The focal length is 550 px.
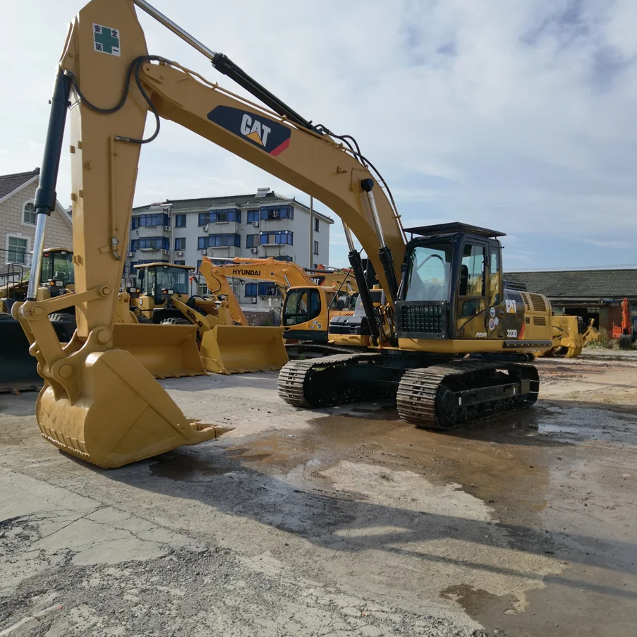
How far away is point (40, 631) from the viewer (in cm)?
248

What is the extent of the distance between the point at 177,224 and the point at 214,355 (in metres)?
45.9

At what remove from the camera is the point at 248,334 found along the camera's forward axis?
12446 mm

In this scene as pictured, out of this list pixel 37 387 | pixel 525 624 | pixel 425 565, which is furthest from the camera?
pixel 37 387

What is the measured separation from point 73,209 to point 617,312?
123ft

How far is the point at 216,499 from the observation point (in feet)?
13.9

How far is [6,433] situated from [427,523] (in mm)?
4747

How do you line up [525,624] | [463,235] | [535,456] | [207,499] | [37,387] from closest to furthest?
[525,624] < [207,499] < [535,456] < [463,235] < [37,387]

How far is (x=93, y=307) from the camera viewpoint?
479 cm

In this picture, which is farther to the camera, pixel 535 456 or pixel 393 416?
pixel 393 416

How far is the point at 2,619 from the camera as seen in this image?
2571 mm

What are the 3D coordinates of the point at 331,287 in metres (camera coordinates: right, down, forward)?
(0.36, -0.89, 15.87)

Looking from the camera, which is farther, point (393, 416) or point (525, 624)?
point (393, 416)

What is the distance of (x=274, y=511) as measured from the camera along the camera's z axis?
13.3 ft

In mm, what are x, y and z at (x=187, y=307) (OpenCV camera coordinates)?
(-3228, -280, 13656)

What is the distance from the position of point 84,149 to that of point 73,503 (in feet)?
9.65

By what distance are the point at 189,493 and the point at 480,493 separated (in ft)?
7.71

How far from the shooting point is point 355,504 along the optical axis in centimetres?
425

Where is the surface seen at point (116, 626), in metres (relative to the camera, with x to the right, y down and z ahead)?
(-0.91, 1.39, 2.53)

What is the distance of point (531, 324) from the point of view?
9259 millimetres

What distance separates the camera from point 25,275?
58.9ft

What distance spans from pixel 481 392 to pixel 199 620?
5697 millimetres
